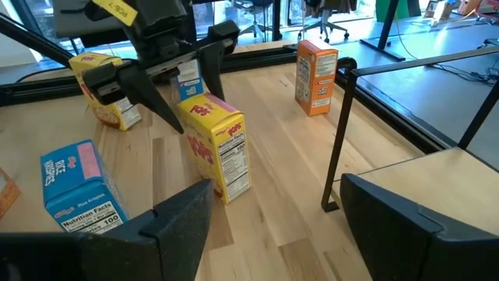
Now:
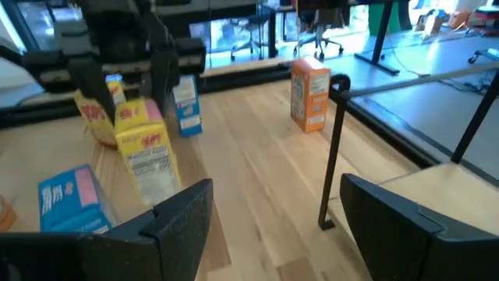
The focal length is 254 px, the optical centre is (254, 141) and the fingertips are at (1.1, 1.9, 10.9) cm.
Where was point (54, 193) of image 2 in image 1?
[57, 167]
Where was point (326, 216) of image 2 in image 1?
[329, 198]
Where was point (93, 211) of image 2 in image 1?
[96, 184]
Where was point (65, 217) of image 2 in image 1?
[68, 190]
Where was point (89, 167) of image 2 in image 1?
[91, 142]
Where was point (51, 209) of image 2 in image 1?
[54, 181]
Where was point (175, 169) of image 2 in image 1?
[179, 148]
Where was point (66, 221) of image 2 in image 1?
[69, 193]
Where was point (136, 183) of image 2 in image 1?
[139, 158]
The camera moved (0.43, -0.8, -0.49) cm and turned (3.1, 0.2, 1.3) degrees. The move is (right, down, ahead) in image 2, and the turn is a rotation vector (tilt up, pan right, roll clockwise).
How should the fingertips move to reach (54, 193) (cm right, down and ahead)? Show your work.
Match in image 1: (57, 167)
Lens distortion: small
Without the rotation = (57, 167) rotated by (-3.1, -0.2, -1.3) degrees = (55, 186)
Parallax in y = 186 - 193 = -7 px, too small to triangulate
Depth ~ 21.3 cm
Right of the camera ~ -17.1 cm
Down from the camera ~ 4.5 cm
From the fingertips = (right, down, depth) - fingertips = (-17.1, 4.5, 21.3) - (1.1, 1.9, 10.9) = (-18.2, 2.6, 10.4) cm
Between the fingers? no
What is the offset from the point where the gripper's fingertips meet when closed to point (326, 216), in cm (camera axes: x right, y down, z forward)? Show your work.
Match in image 1: (329, 198)
Lens distortion: small
Without the rotation = (329, 198) rotated by (-3.1, -0.2, -1.3) degrees = (330, 211)
Parallax in y = 211 - 216 = -5 px, too small to triangulate
Depth ~ 32.5 cm
Right of the camera = (x - centre x) * depth / focal length = (326 - 254) * 32.5 / 254 = 9.2 cm
Down from the camera = (y - centre y) * depth / focal length = (216 - 141) * 32.5 / 254 = 9.6 cm
From the fingertips = (right, down, depth) - fingertips = (9.2, 9.6, 32.5) - (1.1, 1.9, 10.9) = (8.1, 7.7, 21.6) cm
Between the fingers? no
